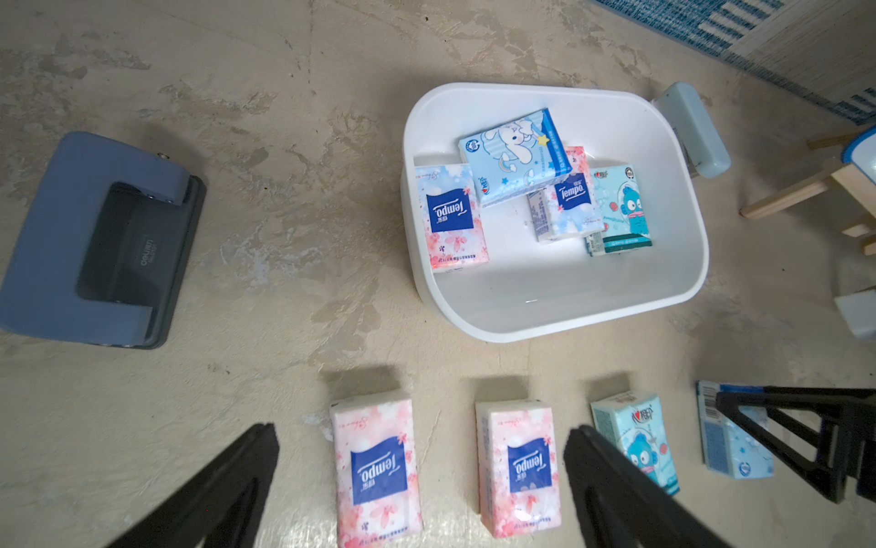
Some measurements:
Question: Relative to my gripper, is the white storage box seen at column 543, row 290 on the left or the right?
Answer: Right.

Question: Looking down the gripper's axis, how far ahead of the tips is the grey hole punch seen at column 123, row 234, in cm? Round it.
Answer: 11 cm.

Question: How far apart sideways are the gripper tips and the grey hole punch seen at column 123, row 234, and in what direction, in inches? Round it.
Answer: Left by 7 in.

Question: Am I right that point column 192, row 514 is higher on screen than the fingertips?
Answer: No.

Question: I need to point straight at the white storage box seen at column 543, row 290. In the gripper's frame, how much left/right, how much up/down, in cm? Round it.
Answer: Right by 10 cm, down by 5 cm.

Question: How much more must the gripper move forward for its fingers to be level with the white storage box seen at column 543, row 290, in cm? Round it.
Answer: 17 cm.

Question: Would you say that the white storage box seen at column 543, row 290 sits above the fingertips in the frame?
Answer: Yes.

